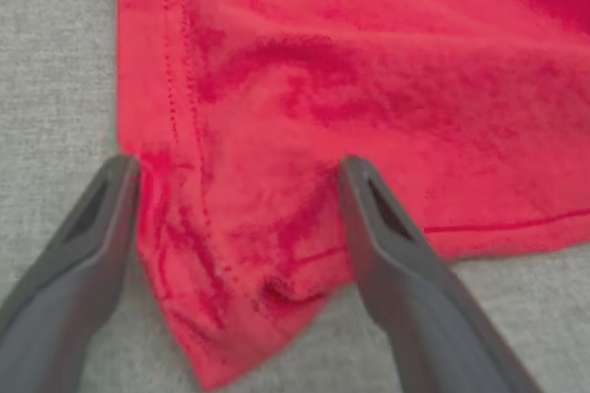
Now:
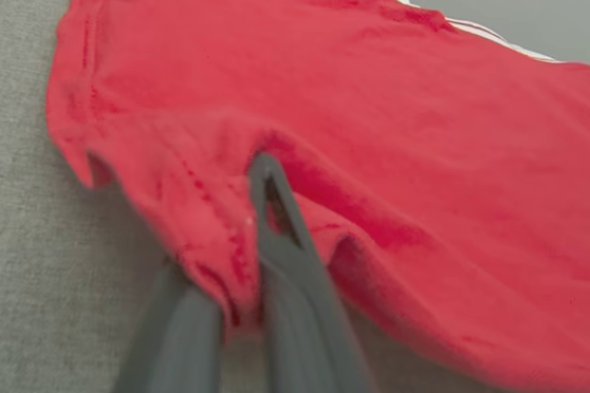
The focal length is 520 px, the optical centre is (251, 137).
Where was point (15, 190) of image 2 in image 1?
out of view
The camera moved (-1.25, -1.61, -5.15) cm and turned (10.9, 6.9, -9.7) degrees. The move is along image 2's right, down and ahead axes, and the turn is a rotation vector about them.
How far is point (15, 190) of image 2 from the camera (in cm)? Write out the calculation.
Match in image 1: out of view, so can't triangulate
Estimated depth ≈ 16.2 cm
